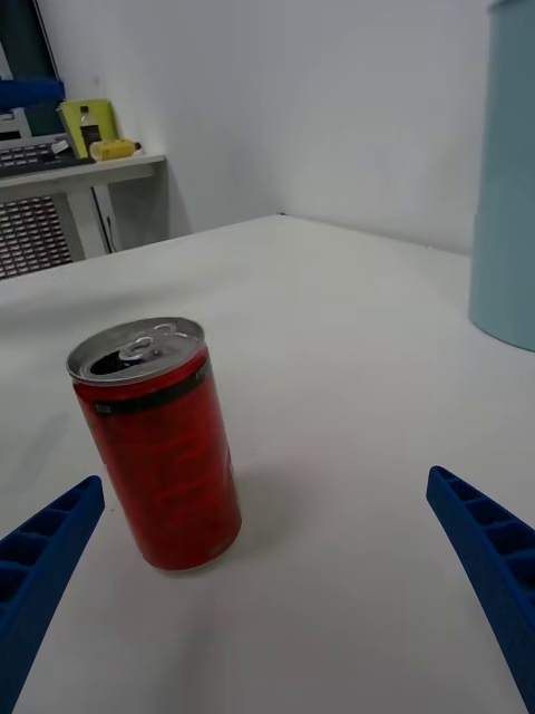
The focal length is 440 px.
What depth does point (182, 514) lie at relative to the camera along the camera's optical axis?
0.176m

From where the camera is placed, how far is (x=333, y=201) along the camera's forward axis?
2.430 feet

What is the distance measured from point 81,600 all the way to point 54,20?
3.044 metres

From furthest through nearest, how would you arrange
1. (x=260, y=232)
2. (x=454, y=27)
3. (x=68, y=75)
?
(x=68, y=75)
(x=260, y=232)
(x=454, y=27)

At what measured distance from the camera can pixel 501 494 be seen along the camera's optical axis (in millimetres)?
210

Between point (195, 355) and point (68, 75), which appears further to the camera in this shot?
point (68, 75)

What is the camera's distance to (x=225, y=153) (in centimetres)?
104.3

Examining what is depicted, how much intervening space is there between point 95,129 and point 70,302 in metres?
1.297

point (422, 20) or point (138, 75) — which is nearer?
point (422, 20)

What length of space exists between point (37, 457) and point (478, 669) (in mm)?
261

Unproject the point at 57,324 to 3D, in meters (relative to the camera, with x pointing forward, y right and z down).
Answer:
(0.495, -0.233, -0.041)

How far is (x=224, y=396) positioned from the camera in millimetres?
319

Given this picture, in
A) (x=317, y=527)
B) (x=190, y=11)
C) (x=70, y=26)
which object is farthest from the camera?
(x=70, y=26)

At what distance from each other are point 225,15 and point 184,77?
0.290 m

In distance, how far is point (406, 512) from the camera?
0.208 m

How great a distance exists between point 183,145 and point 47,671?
133.7cm

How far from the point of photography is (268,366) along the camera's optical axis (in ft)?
1.148

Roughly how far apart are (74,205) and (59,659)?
1.532 m

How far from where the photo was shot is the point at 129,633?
17.3 cm

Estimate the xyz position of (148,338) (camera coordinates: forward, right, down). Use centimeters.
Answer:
(17.0, -4.4, -0.8)

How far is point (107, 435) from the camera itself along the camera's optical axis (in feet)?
0.512

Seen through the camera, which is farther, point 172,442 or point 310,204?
point 310,204

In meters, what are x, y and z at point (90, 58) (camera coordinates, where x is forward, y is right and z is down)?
(1.876, -0.746, -1.309)
